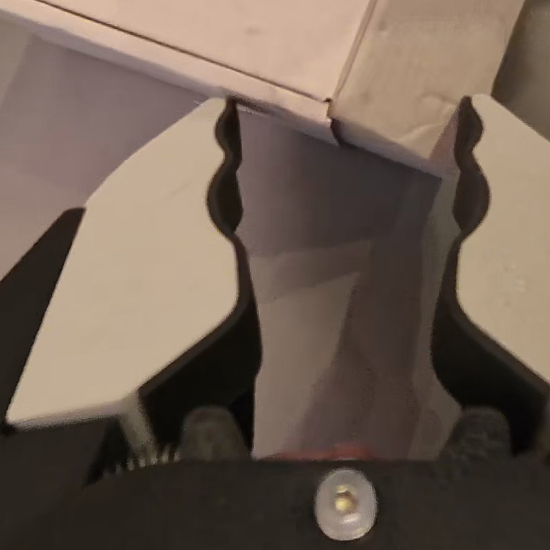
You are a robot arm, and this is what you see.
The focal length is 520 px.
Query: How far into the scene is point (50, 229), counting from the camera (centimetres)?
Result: 9 centimeters
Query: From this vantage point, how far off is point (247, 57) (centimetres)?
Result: 11 centimeters
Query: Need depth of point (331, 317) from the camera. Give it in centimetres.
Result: 17 centimeters
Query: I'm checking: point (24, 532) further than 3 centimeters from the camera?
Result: Yes
